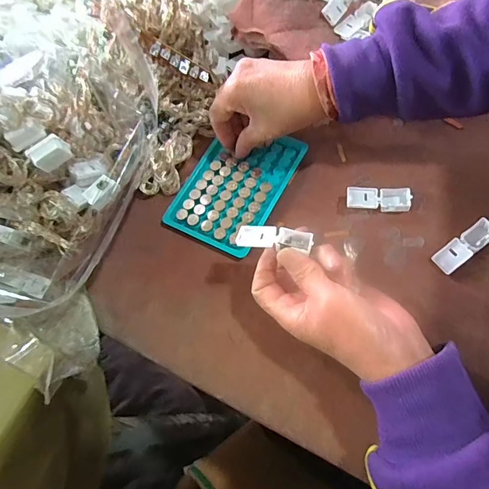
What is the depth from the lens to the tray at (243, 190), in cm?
38.6
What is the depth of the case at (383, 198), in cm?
35.6
